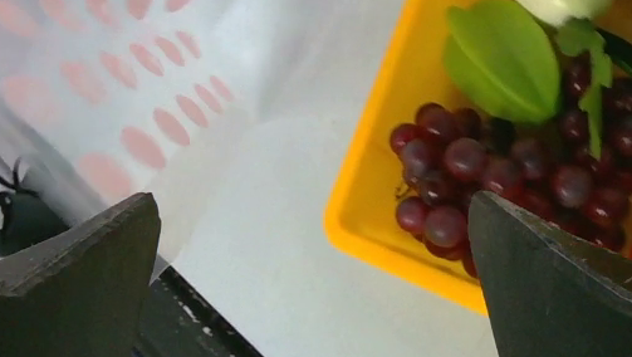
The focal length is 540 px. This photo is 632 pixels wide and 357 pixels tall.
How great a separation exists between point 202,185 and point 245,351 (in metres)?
0.144

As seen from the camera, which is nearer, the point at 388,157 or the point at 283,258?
the point at 388,157

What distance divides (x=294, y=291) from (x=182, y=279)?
0.114 m

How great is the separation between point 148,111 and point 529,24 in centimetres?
37.4

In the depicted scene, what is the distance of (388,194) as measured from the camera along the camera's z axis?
33.4cm

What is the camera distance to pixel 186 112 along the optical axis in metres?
0.504

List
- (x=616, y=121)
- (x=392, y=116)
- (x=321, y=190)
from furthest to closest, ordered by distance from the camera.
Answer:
(x=321, y=190) > (x=392, y=116) > (x=616, y=121)

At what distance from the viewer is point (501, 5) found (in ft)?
1.014

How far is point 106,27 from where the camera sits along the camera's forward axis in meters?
0.620

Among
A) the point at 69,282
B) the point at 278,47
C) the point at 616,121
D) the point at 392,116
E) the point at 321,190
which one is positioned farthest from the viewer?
the point at 278,47

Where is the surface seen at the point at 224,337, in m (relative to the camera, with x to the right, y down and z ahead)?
(-0.069, 0.119, 0.417)

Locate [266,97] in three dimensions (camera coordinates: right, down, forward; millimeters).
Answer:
(-41, -68, 451)

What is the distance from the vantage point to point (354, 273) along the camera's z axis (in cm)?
37.0

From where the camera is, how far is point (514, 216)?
0.118 meters

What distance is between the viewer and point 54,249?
0.100m

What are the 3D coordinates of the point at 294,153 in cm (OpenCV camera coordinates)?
(-1.7, -2.0, 42.2)

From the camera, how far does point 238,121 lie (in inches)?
18.26

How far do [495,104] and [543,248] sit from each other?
20.8 centimetres

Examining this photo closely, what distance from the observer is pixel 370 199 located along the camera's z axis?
32.5 centimetres

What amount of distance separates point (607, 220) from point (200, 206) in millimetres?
315

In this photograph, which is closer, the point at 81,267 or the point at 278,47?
the point at 81,267

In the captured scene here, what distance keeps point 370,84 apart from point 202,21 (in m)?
0.213

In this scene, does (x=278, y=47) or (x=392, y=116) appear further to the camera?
(x=278, y=47)
